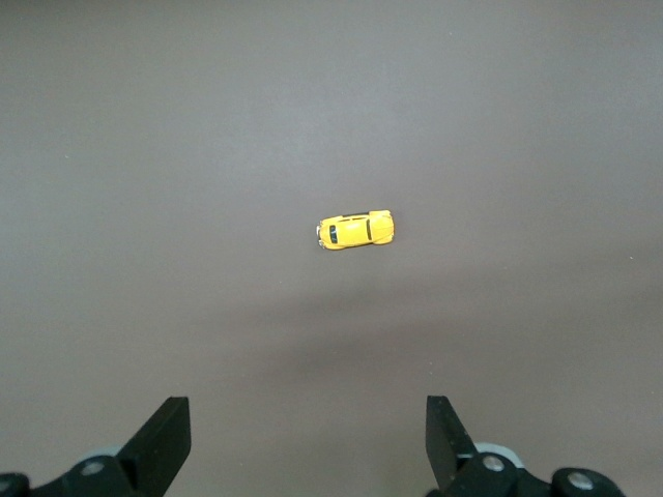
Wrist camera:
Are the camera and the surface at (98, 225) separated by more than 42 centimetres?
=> Yes.
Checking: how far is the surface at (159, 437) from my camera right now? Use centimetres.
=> 12.4 centimetres.
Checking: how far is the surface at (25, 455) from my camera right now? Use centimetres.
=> 63.0 centimetres.
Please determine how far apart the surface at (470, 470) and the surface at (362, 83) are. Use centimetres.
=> 54.0 centimetres.
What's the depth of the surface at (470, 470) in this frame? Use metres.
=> 0.105 metres.
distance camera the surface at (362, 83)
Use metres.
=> 0.558 metres.
